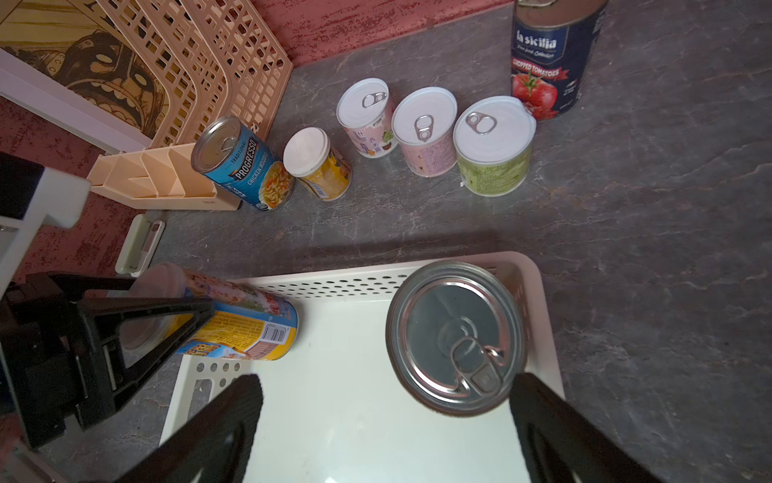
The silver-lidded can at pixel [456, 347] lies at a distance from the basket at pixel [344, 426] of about 182 mm.
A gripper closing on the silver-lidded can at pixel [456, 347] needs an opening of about 85 mm.
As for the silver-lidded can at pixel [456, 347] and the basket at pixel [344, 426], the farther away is the basket.
